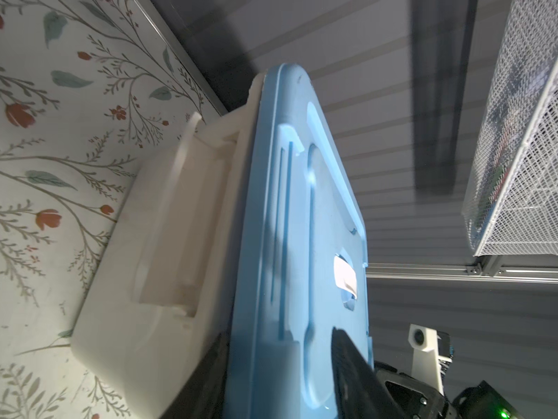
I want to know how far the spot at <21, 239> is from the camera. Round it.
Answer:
17 centimeters
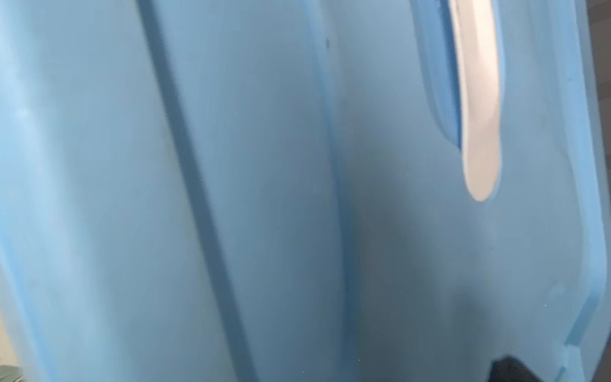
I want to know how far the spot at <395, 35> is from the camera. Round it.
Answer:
10 centimeters
